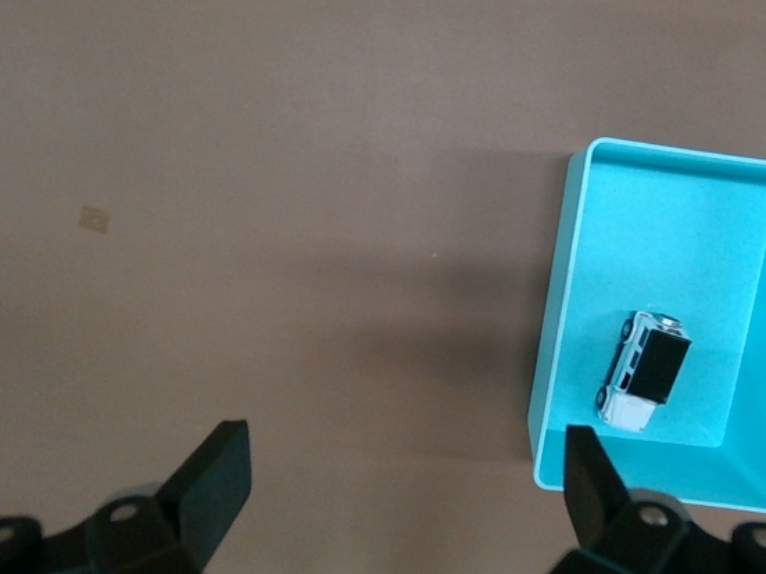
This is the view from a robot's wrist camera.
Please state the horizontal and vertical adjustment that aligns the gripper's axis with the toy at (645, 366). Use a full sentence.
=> Aligning the claw with the toy at (645, 366) in gripper coordinates takes 20.8 cm to the right and 10.2 cm down.
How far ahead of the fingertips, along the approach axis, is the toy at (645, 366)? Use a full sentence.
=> The gripper's remaining advance to be level with the toy at (645, 366) is 34.7 cm.
